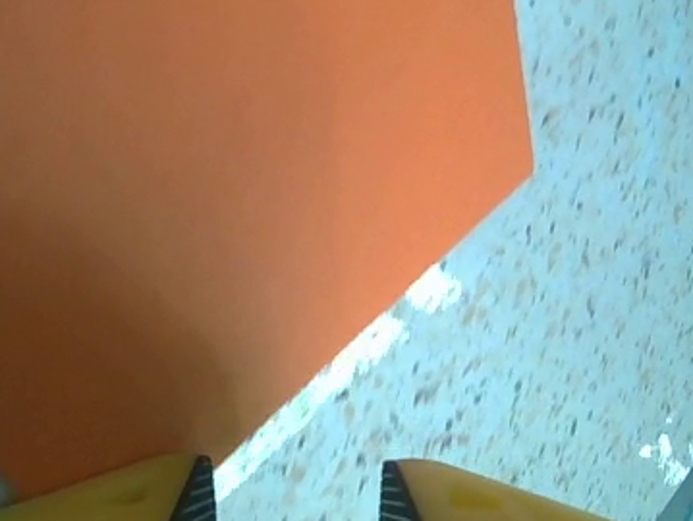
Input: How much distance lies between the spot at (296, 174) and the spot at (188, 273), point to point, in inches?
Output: Roughly 0.7 inches in a straight line.
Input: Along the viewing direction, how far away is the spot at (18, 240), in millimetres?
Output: Around 69 millimetres.
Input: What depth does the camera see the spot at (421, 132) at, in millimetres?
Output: It's about 108 millimetres away.
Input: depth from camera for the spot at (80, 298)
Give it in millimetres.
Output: It's roughly 75 millimetres from the lens.
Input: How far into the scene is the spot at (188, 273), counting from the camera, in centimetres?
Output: Depth: 8.5 centimetres.
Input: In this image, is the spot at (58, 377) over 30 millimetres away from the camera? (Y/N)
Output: Y
